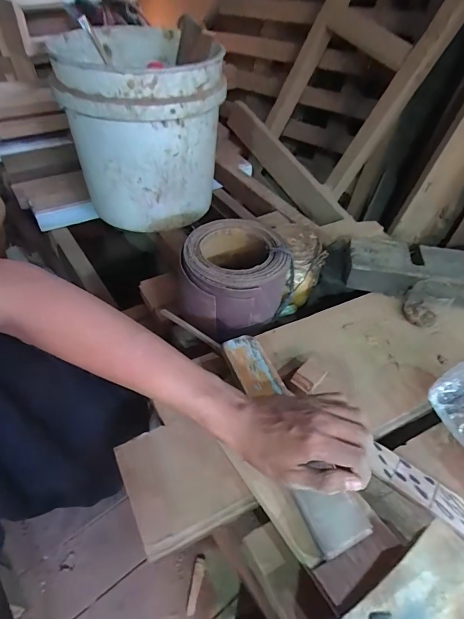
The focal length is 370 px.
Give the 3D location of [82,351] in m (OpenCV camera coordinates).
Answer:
(-0.132, 0.037, 0.326)

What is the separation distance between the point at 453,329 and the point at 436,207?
470mm

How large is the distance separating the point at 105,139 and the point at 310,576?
68.2 cm

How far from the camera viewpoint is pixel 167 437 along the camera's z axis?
1.385 ft

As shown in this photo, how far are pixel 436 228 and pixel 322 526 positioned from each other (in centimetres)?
84.2

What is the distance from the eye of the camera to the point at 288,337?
534 millimetres

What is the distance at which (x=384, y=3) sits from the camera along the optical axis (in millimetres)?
1027

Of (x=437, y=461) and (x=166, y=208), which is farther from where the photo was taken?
(x=166, y=208)

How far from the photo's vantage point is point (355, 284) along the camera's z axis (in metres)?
0.606

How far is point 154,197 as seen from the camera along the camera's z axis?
0.697 m

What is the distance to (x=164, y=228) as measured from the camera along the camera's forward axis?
77.5 cm

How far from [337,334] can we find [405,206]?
559mm

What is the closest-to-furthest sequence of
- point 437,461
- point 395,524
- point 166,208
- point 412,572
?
point 412,572
point 395,524
point 437,461
point 166,208

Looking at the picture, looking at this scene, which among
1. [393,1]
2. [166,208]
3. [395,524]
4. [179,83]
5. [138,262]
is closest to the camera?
[395,524]

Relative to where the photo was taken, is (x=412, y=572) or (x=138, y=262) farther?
(x=138, y=262)

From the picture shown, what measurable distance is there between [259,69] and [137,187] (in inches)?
39.14

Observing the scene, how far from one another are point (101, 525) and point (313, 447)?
88.0 centimetres

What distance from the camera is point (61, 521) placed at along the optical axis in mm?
955

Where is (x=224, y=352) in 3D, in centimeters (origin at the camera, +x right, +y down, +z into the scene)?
(-1.0, 5.5, 47.5)

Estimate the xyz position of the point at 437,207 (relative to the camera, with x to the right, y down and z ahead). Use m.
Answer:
(0.497, -0.248, 0.902)

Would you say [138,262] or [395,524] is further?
[138,262]

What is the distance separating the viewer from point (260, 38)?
139.7cm

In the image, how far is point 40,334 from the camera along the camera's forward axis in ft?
1.021
